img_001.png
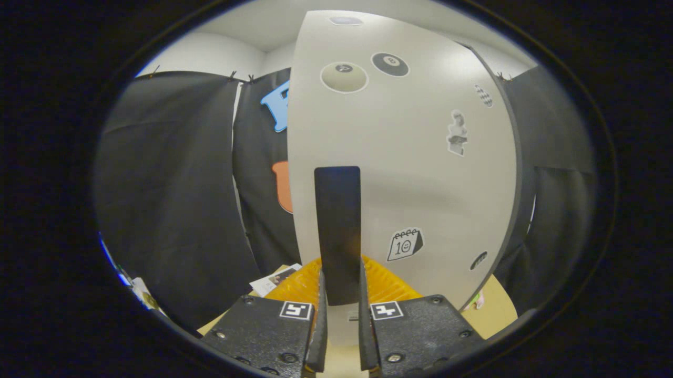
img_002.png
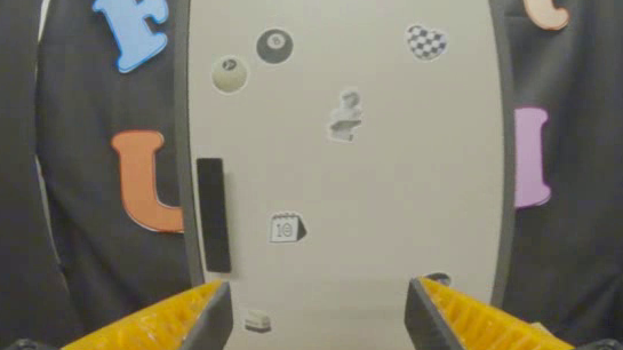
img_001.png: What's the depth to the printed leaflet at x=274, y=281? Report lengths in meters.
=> 0.552m from the camera.
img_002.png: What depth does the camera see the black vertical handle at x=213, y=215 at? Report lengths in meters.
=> About 0.422m from the camera.
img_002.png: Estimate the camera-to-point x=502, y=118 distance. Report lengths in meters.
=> I'd say 0.393m.
